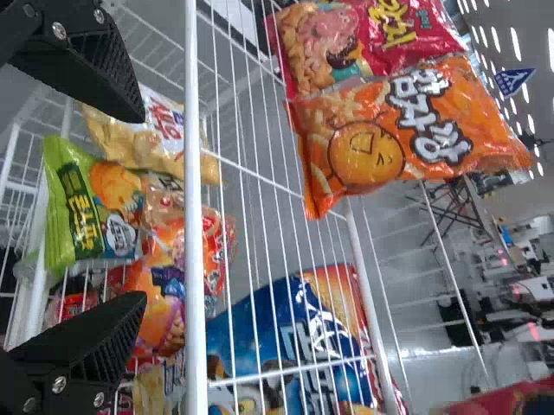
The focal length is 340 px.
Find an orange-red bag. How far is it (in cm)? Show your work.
Location: (428, 121)
Edge pixels: (301, 157), (497, 109)
Size in pixels = √((497 − 301)² + (157 − 109)²) = 202 px
Real size ≈ 20.8 cm
Distance = focal length × real size ÷ size in pixels = 340 × 20.8 ÷ 202 = 35.0 cm
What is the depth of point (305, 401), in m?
0.347
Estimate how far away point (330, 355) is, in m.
0.349
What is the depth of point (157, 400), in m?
0.388
